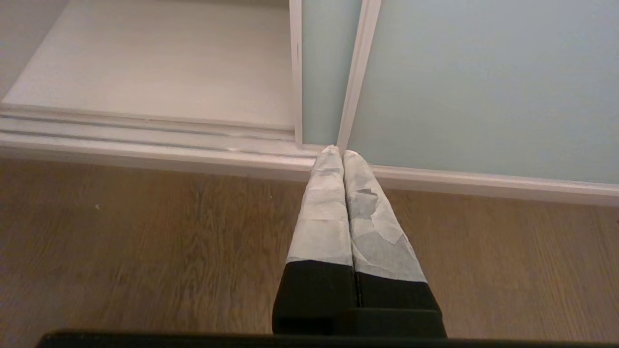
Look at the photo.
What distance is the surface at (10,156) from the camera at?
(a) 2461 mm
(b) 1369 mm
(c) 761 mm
c
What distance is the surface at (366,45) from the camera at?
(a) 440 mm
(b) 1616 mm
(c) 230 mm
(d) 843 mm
a
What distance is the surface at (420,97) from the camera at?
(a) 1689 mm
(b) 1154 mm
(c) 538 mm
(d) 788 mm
c
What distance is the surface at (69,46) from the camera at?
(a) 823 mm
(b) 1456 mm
a
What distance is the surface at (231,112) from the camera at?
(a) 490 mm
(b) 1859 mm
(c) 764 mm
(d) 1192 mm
c
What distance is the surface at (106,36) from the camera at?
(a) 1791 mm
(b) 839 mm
b
